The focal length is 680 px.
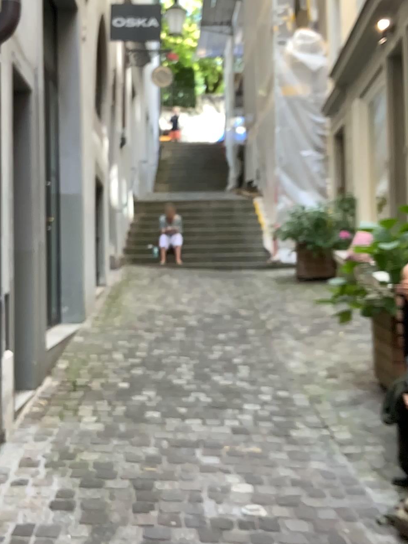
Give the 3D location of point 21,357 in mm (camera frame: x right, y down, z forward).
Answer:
(-1073, 504, 3955)

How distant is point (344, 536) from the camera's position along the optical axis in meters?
2.55

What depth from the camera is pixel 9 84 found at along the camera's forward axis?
11.3 feet

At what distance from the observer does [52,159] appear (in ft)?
15.6

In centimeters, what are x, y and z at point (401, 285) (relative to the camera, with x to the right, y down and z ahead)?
(84, 6, 293)

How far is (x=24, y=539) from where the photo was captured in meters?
2.38

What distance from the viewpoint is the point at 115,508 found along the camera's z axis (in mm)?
2649

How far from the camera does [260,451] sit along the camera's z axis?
3.34m

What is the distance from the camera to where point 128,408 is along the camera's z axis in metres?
3.96

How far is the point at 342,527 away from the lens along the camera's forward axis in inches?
103

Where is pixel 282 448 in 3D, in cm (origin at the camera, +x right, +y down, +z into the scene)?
(39, 87, 340)

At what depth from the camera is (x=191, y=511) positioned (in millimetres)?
2665
